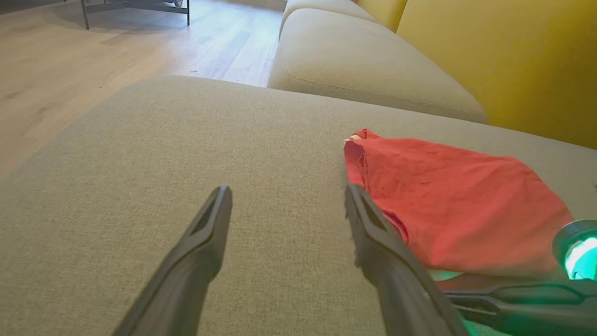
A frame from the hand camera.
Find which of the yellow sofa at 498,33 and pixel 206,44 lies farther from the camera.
pixel 206,44
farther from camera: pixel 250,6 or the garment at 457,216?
pixel 250,6
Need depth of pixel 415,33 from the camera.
1.354 m
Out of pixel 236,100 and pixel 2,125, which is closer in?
pixel 236,100
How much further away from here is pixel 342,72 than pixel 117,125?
0.382 m
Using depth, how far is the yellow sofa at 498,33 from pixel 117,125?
0.973 m
